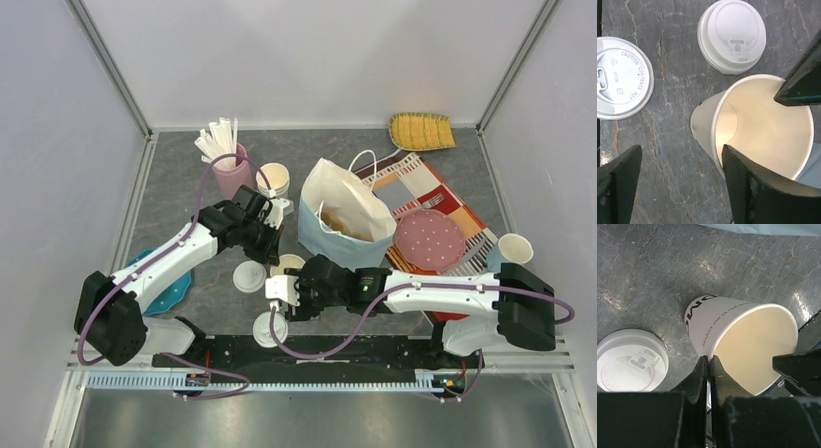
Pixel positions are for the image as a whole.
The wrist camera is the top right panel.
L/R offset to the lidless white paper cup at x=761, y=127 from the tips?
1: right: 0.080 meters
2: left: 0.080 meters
1
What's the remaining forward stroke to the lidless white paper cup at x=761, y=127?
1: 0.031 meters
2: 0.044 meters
2
